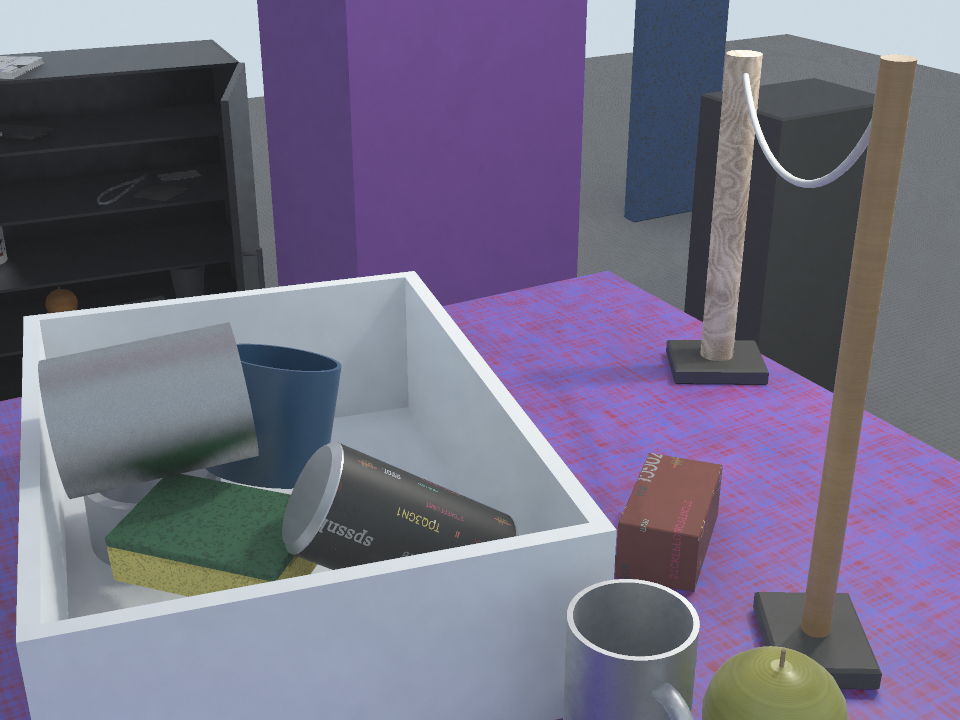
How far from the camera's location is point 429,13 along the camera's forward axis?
180.7 cm

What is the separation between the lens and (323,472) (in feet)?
2.166

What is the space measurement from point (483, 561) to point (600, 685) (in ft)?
0.283

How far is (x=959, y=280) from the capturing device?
10.784 feet

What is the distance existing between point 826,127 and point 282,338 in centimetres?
135.5

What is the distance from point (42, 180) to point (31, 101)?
0.173 m

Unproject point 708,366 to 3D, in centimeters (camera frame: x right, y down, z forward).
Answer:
(20.1, 0.6, 106.8)

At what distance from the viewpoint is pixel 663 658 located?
57.5cm

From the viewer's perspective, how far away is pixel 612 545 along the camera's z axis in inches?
25.44

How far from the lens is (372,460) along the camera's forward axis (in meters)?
0.672

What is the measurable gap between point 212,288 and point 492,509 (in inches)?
88.30

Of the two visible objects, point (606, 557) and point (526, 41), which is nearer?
point (606, 557)

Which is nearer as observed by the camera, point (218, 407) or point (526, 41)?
point (218, 407)

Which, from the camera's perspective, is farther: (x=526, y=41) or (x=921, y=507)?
(x=526, y=41)

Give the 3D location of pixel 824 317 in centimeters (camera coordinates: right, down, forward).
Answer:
(62.6, -7.7, 221.3)

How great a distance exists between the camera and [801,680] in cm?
61.3

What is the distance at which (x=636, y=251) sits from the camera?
349.1 centimetres
